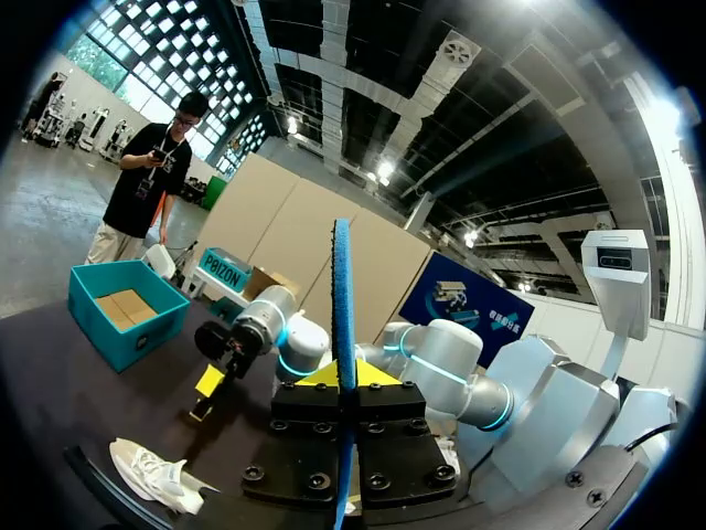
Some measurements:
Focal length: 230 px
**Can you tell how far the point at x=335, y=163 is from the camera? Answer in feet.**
25.1

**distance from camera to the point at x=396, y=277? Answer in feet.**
7.2

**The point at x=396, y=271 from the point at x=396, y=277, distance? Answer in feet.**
0.2

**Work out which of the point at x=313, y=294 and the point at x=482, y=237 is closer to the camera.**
point at x=313, y=294

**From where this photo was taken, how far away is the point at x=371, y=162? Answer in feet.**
23.2

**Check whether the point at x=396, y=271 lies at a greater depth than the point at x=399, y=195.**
no

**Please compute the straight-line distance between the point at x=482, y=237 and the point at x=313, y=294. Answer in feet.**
23.3

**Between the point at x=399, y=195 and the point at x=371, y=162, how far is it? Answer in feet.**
5.2

